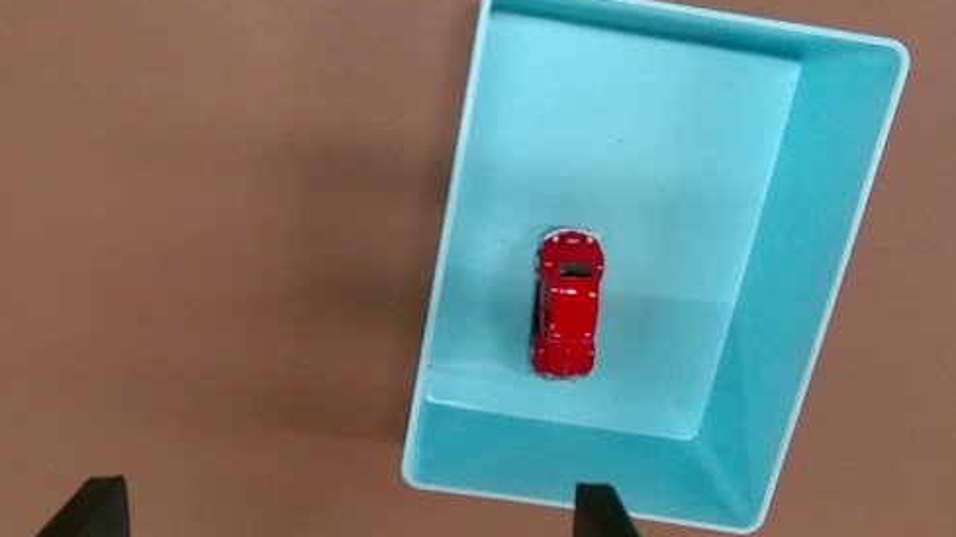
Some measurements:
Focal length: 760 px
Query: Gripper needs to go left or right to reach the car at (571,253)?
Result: right
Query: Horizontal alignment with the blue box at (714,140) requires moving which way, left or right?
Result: right
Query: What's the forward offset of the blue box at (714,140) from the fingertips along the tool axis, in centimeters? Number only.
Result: 37.1
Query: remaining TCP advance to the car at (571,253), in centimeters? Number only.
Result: 35.6
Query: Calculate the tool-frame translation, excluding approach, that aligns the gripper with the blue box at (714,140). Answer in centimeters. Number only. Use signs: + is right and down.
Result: (22.7, -7.7)
